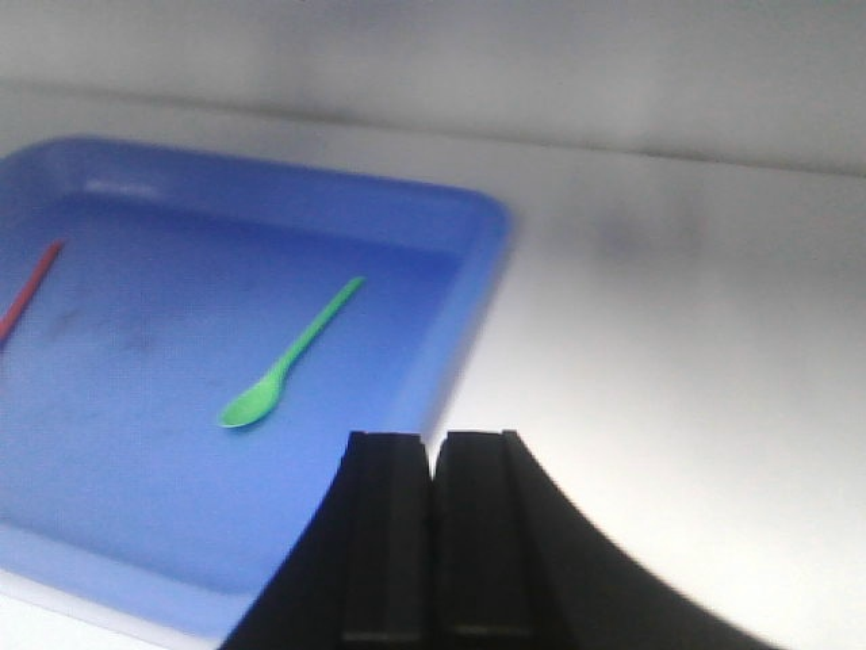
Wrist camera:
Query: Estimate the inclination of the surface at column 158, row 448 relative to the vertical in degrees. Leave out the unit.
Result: 90
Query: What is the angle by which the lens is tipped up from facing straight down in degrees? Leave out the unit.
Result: 49
